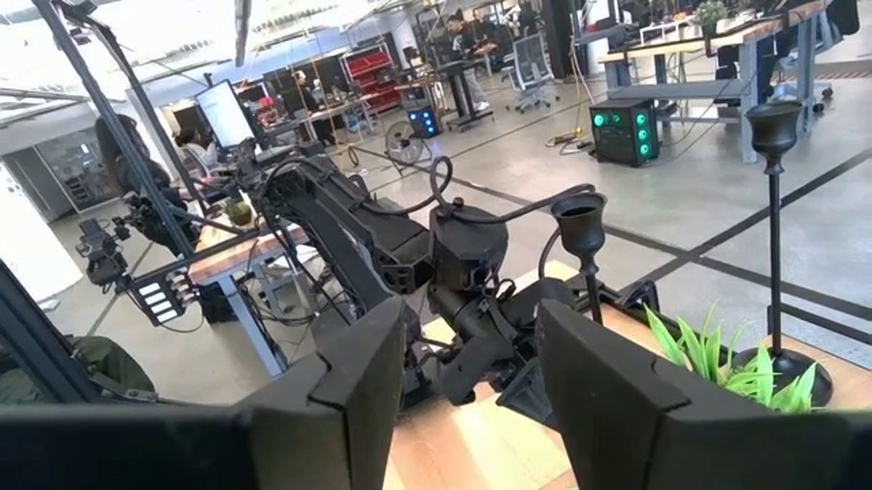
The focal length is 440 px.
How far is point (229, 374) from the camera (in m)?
2.365
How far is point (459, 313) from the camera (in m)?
0.438
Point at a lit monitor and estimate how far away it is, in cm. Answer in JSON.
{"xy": [221, 109], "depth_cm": 299.2}
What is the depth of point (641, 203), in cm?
295.5
